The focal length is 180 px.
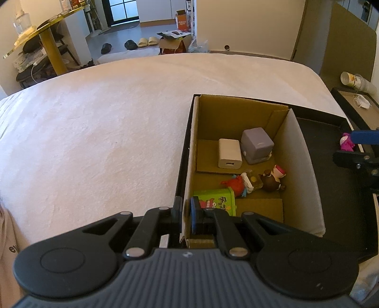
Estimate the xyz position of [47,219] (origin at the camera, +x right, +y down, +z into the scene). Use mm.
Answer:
(-277, 119, 251)

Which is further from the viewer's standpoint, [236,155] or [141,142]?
[141,142]

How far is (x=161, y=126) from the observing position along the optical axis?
1.178 ft

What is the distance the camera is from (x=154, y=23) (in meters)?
2.006

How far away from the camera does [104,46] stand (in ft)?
5.211

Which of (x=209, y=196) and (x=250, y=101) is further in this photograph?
(x=250, y=101)

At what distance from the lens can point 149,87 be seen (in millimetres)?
436

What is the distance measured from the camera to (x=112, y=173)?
11.88 inches

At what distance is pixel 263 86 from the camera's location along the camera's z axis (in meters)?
0.427

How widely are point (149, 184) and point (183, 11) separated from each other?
2.131 metres

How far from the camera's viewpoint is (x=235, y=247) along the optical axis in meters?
0.062

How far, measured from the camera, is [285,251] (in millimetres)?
54

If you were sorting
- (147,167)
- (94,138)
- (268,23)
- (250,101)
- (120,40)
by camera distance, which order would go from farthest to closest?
(120,40)
(268,23)
(94,138)
(147,167)
(250,101)

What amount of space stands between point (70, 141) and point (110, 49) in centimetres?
192.1

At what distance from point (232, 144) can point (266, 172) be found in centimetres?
7.3

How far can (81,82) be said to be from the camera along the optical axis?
1.626 ft

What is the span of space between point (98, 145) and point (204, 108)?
233 mm

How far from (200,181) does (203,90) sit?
0.828 feet

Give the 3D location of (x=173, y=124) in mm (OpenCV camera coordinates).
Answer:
(-28, -71, 359)

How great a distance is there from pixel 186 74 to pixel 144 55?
1.263 meters

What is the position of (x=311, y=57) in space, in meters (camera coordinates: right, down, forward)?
(1.026, -0.841, 1.009)

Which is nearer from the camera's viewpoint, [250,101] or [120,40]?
[250,101]

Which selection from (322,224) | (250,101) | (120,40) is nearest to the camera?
(322,224)
